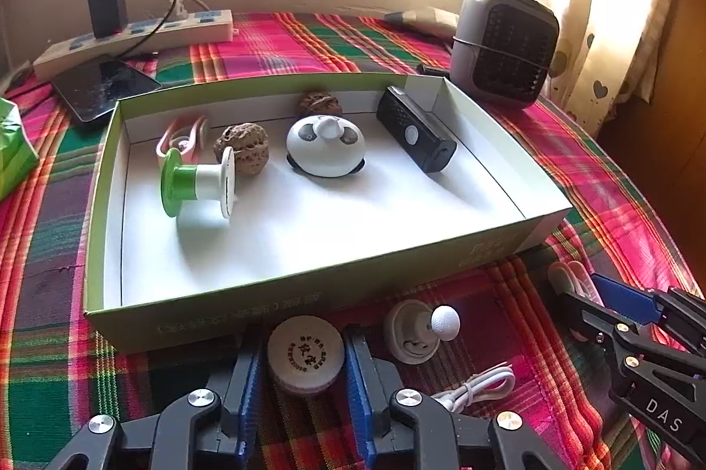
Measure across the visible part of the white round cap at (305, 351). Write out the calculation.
Physical span ~ 2.8 cm
Edges: (305, 315), (305, 395)
Apparent span = 395 - 315 = 80 px
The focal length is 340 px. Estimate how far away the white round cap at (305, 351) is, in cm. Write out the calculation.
Distance = focal length * physical span / apparent span = 340 * 2.8 / 80 = 11.9 cm
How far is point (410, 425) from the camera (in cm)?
7.2
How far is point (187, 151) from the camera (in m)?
0.165
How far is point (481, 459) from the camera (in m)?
0.063
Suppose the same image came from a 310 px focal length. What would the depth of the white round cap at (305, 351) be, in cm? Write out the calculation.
Distance = focal length * physical span / apparent span = 310 * 2.8 / 80 = 10.8 cm
